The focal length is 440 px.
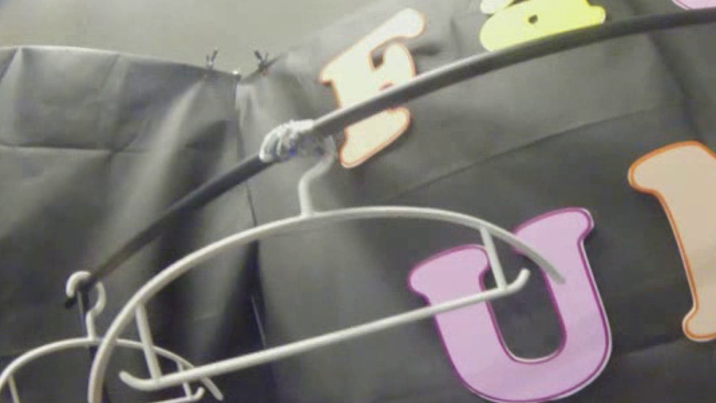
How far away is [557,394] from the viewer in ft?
1.596

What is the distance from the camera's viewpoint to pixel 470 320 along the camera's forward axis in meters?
0.594

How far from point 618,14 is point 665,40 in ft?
0.412

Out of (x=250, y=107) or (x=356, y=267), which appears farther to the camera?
(x=250, y=107)

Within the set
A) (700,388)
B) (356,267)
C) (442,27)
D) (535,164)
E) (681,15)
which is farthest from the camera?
(442,27)

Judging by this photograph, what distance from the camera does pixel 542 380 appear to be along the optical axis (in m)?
0.505

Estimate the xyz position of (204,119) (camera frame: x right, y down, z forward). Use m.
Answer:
(-0.394, -0.235, 0.994)

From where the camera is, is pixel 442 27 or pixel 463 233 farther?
pixel 442 27

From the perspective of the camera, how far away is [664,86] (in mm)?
526

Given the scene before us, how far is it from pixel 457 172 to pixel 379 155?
17.0 cm

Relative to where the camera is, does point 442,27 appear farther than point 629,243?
Yes

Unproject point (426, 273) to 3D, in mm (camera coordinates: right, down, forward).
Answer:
(107, 129, 661)

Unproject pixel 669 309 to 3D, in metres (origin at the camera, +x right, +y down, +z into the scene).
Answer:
(0.401, 0.152, 0.430)

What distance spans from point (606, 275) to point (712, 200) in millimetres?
193

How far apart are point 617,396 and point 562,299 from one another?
0.179m

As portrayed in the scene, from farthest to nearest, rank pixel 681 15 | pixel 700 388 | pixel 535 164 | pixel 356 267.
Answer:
pixel 356 267 → pixel 535 164 → pixel 700 388 → pixel 681 15

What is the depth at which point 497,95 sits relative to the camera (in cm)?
69.2

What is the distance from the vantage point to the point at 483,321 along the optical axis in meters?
0.583

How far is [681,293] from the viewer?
1.397ft

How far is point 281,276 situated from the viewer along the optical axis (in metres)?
0.825

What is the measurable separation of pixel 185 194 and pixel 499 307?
0.641 m

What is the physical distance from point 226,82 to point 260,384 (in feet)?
2.917

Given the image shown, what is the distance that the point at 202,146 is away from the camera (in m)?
0.931
